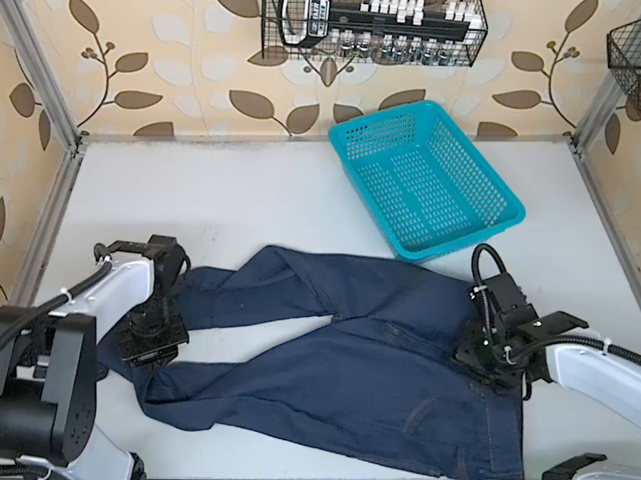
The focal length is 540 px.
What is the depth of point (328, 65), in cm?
111.3
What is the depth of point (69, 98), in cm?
118.7
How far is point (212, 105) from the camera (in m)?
1.200
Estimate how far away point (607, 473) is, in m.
0.609
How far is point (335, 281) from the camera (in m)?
0.965
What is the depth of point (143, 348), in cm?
78.6
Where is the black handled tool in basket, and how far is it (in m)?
(305, 4), 0.842 m
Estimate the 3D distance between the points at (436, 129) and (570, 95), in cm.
30.9
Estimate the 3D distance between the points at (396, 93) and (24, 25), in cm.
76.0
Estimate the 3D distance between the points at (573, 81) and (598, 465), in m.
0.783
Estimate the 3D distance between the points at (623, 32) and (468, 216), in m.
0.421
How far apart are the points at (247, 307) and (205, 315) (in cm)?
7.9
